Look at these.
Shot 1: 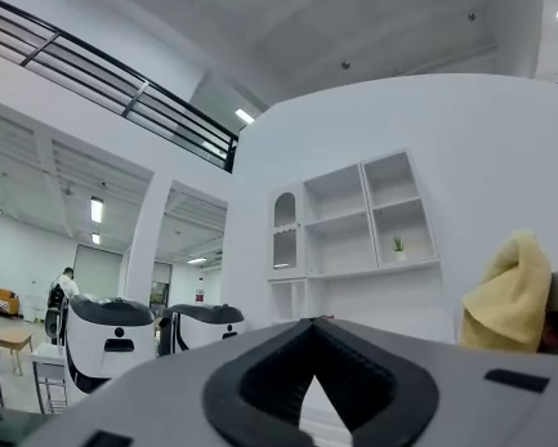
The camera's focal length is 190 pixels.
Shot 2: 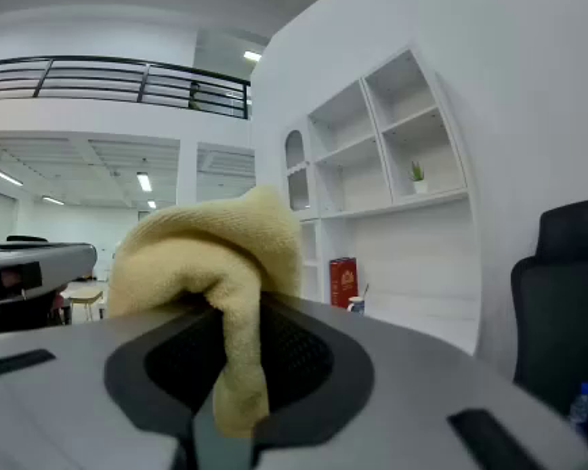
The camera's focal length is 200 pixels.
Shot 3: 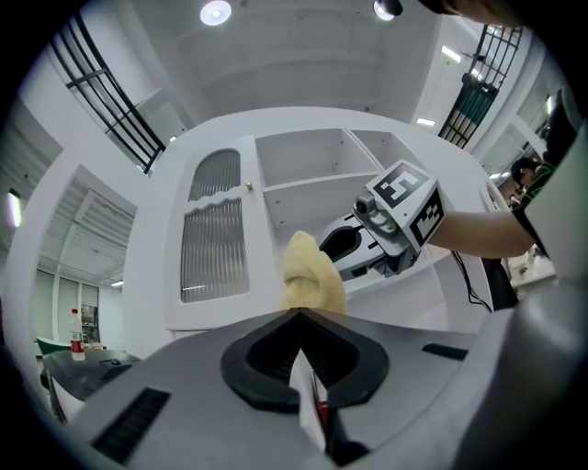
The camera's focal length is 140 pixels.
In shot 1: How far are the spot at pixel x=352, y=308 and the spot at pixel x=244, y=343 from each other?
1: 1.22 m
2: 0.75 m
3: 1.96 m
1: 1.22 m
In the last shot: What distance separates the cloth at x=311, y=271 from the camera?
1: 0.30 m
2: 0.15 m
2: 0.15 m
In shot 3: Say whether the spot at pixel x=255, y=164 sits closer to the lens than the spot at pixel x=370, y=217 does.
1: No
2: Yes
1: No
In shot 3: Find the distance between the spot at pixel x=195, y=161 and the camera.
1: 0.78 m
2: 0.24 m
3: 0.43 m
3: 0.43 m
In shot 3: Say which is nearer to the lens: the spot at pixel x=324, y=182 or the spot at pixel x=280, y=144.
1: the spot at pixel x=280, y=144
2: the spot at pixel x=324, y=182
2: the spot at pixel x=324, y=182
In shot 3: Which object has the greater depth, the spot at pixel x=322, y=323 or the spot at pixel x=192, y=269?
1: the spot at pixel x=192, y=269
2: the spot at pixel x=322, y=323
1: the spot at pixel x=192, y=269
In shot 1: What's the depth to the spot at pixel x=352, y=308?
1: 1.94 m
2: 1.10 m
2: 1.10 m
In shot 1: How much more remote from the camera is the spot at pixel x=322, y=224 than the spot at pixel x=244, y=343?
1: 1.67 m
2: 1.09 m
2: 1.09 m
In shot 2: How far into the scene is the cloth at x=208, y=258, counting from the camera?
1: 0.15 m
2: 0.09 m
2: 0.09 m
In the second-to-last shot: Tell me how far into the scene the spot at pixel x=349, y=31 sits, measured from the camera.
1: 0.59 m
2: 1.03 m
2: 1.03 m
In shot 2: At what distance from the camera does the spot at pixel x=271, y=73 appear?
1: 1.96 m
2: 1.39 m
1: 1.96 m
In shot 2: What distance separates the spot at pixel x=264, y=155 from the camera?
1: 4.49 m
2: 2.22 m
2: 2.22 m
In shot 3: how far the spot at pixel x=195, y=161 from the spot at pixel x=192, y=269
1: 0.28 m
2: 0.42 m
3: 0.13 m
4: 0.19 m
2: 0.42 m
